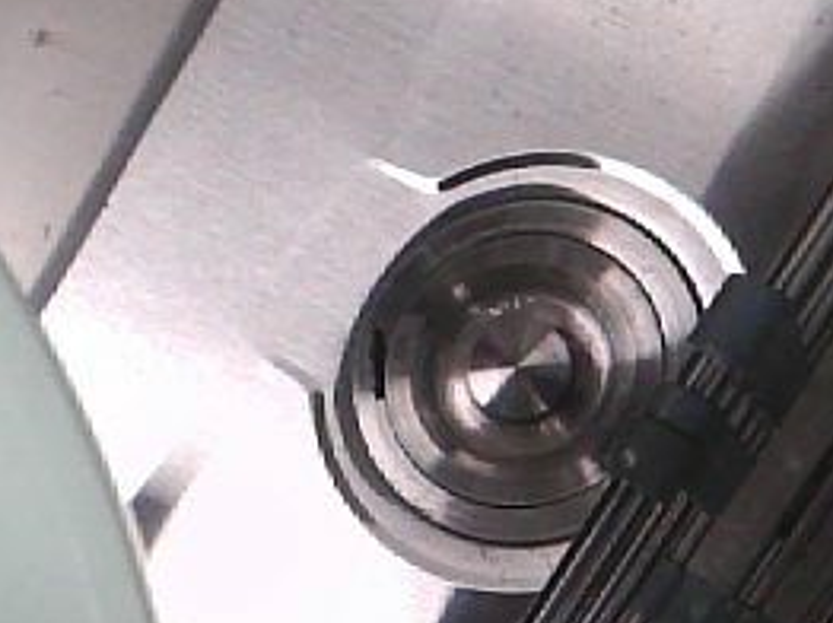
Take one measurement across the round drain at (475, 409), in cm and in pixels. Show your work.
Actual span: about 12.7 cm
Edges: (396, 548), (609, 179)
Span in pixels = sqrt((609 - 396)^2 + (548 - 179)^2) = 426 px
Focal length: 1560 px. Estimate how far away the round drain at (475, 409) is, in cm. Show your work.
Depth = focal length * actual span / span in pixels = 1560 * 12.7 / 426 = 46.5 cm
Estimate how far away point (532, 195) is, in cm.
47.6
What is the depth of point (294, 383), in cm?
50.0
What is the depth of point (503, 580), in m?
0.467
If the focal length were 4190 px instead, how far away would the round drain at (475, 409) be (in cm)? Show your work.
Depth = focal length * actual span / span in pixels = 4190 * 12.7 / 426 = 124.9 cm
